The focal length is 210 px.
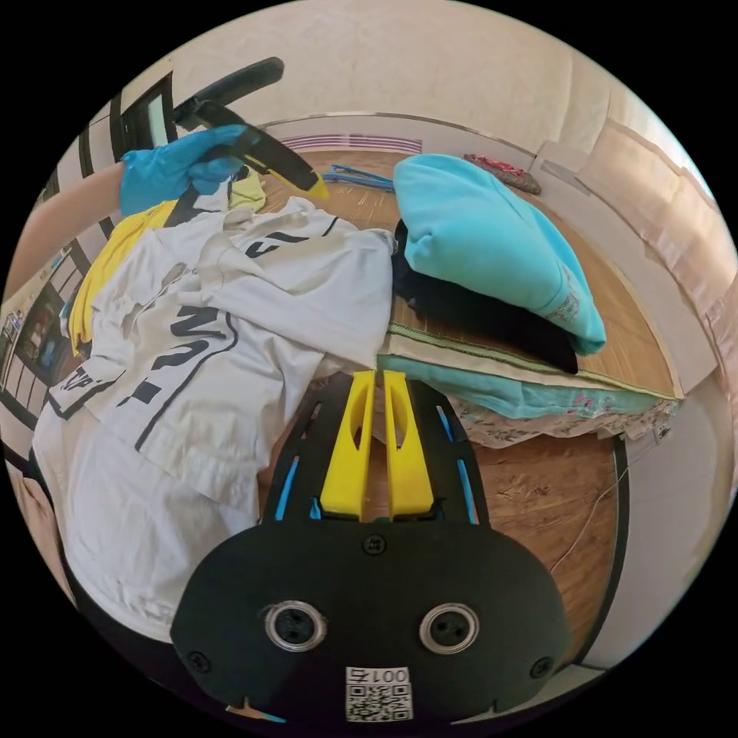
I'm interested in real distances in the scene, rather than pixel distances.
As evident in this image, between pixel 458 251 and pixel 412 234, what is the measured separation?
5.7 cm

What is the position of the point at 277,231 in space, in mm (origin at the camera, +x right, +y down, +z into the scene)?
(-152, -239, 292)

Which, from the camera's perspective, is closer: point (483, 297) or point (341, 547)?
point (341, 547)

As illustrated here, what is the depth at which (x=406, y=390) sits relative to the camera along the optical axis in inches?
3.99

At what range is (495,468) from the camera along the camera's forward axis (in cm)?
63.1

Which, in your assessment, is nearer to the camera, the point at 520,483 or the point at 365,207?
the point at 365,207

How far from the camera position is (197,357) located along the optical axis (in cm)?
16.1

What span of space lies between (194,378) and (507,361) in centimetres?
31.7

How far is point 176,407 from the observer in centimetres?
12.9

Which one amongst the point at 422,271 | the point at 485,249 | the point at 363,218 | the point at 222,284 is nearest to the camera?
the point at 485,249

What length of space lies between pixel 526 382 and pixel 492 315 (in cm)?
9.8

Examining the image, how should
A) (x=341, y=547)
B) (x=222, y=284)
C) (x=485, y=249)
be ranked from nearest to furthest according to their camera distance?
1. (x=341, y=547)
2. (x=485, y=249)
3. (x=222, y=284)

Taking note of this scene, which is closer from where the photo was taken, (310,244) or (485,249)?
(485,249)

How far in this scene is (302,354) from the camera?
18.4cm

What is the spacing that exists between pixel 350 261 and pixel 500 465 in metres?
0.779

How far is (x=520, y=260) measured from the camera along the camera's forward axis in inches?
5.03

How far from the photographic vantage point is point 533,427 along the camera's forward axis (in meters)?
0.317

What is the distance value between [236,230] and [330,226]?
0.643ft

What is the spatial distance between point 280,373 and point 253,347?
1.39 inches

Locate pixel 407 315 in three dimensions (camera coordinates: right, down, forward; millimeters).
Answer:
(43, -66, 228)

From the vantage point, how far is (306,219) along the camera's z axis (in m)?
0.299

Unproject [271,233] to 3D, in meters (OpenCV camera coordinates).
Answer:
(-0.161, -0.235, 0.290)

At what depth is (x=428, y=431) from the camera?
3.18 inches
